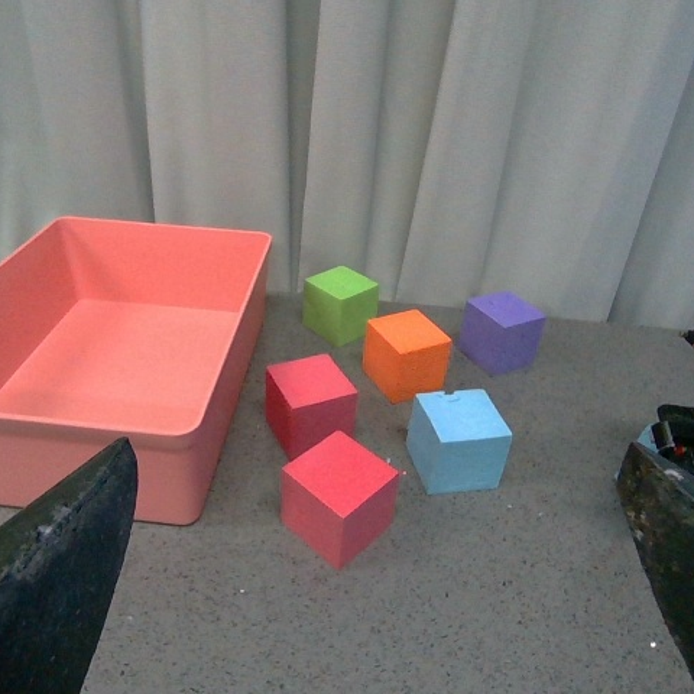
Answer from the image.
the block at 339,485_width: 83 millimetres
